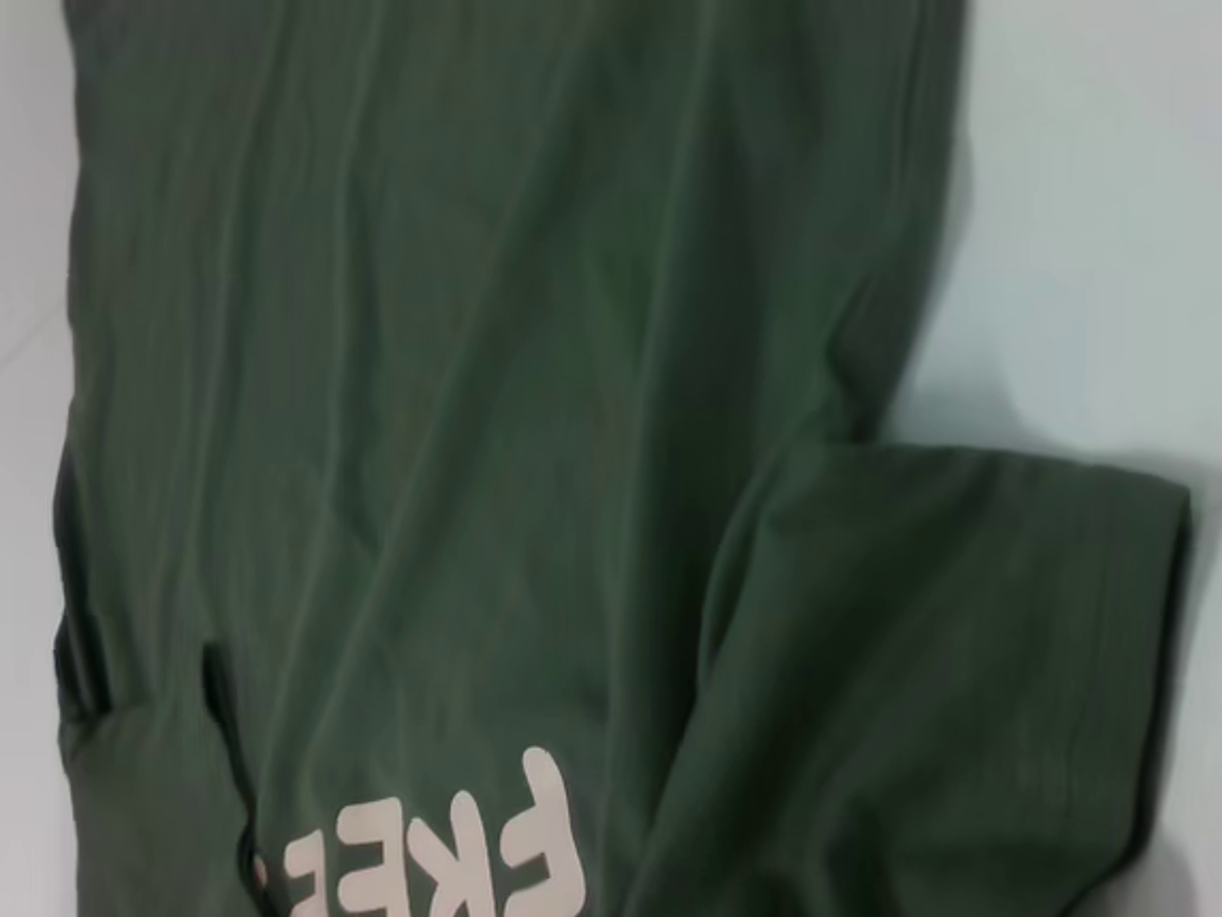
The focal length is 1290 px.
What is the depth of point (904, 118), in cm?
28.7
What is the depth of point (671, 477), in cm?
31.6
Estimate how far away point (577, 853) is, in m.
0.335
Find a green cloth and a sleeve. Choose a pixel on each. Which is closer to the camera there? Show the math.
Green cloth: pixel (528, 667), depth ≈ 35.7 cm
Sleeve: pixel (904, 785), depth ≈ 26.2 cm
Compare the depths: 26.2 < 35.7
Closer to the camera: sleeve
